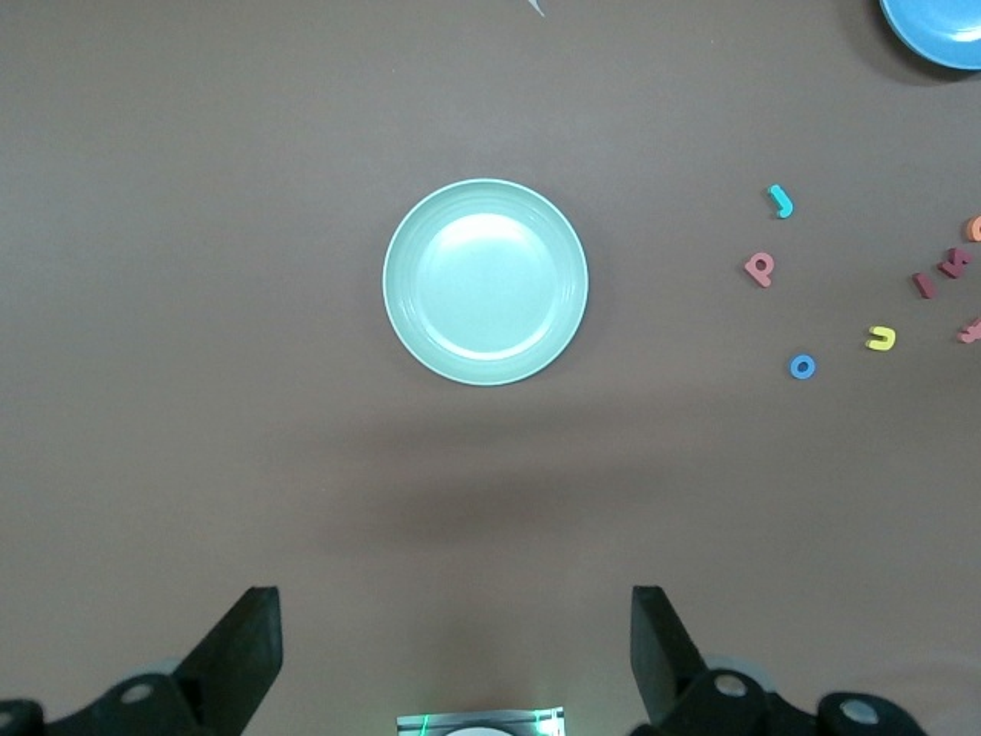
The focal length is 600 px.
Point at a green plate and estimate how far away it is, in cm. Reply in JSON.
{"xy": [485, 281], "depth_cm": 58.8}
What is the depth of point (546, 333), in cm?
59.0
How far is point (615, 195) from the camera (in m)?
0.581
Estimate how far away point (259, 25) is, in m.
0.555
